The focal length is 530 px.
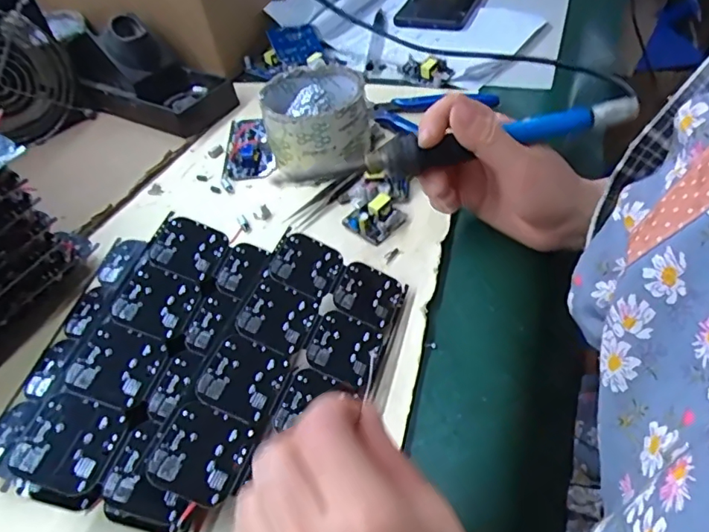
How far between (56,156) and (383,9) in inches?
14.45

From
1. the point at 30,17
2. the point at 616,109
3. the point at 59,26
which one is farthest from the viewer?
the point at 59,26

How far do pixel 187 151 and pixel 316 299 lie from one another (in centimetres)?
23.8

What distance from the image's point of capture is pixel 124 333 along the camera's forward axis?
275 mm

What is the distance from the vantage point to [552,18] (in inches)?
21.32

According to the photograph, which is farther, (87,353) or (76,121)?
(76,121)

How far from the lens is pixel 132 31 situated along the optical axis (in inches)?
18.67

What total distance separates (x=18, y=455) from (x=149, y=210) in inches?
9.35

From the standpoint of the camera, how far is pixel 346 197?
394mm

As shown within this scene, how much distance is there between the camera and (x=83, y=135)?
0.52 meters

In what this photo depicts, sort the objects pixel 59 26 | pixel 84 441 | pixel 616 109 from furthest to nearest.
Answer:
pixel 59 26, pixel 616 109, pixel 84 441

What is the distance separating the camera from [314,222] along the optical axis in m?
0.39

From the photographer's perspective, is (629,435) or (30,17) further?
(30,17)

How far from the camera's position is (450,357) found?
0.30 m

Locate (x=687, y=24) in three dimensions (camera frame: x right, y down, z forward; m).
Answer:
(0.637, -0.461, 0.993)

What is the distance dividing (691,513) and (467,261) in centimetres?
22.2

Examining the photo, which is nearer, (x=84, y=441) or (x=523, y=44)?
(x=84, y=441)

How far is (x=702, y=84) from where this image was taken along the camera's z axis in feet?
0.75

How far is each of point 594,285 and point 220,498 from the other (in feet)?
0.67

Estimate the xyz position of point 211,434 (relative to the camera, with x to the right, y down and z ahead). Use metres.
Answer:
(-0.065, 0.077, 0.241)

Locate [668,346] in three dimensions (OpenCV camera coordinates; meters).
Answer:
(0.124, 0.032, 0.201)

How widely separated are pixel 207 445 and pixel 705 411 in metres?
0.20

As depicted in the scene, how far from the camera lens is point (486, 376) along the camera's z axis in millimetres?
285
